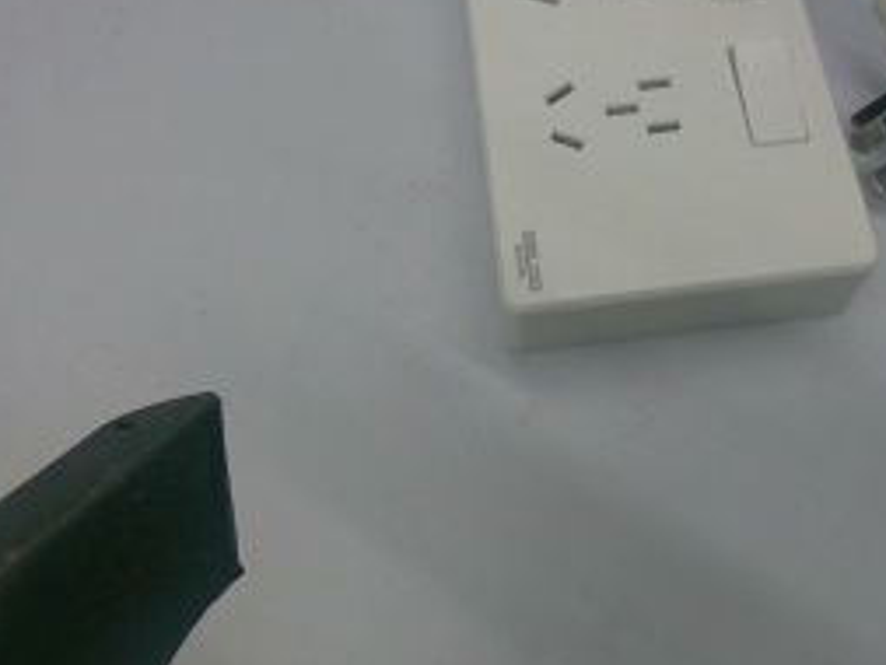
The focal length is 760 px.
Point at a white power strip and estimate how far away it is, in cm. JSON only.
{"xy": [681, 215], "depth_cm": 17.3}
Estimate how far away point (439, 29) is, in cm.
22.6
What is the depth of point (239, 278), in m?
0.200
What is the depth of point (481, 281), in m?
0.197
